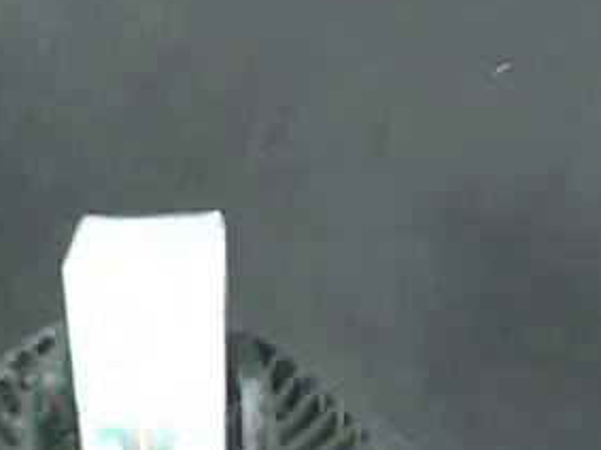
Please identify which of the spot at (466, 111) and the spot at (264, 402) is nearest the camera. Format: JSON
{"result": "spot at (264, 402)"}
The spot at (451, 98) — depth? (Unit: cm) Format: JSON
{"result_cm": 27.2}
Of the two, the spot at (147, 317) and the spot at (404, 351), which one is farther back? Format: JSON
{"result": "spot at (404, 351)"}
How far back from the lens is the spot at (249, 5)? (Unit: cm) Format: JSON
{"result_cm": 26.6}
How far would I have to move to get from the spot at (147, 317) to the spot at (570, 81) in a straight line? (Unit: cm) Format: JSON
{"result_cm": 19.2}
